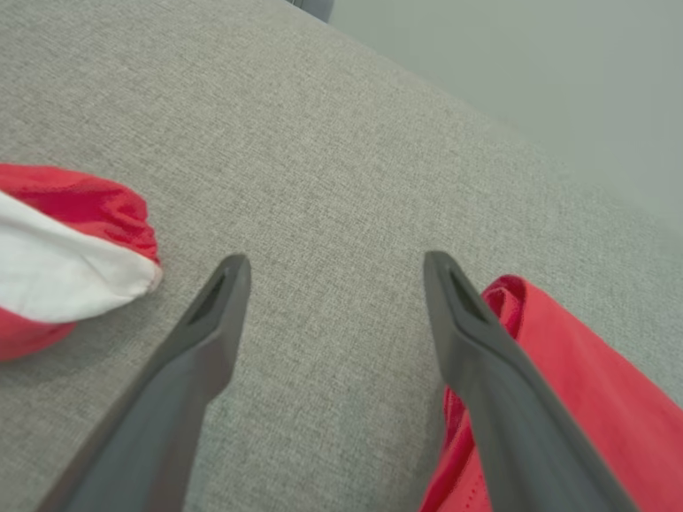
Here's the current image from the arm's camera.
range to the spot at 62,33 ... 0.19 m
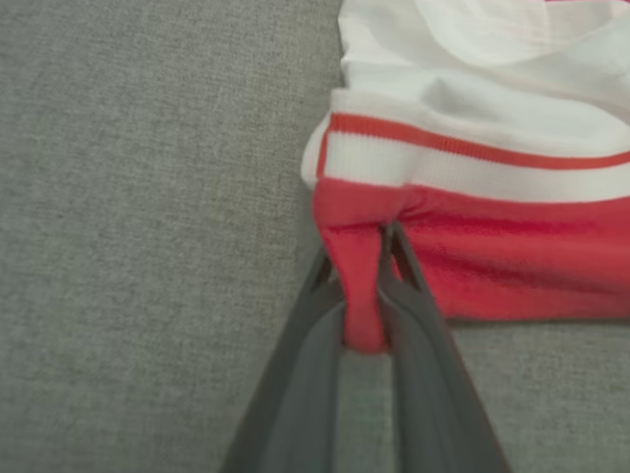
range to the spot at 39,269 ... 0.11 m
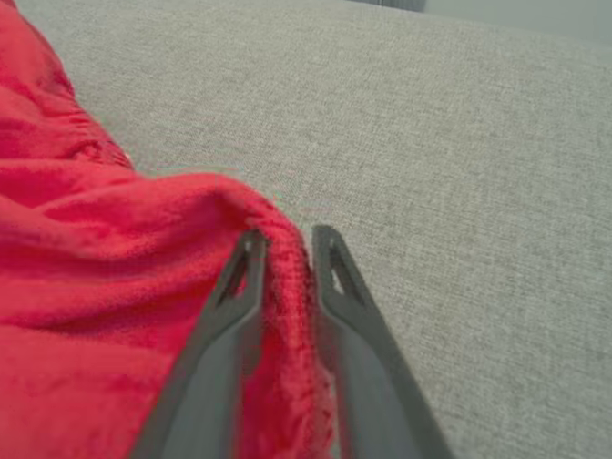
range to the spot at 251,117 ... 0.20 m
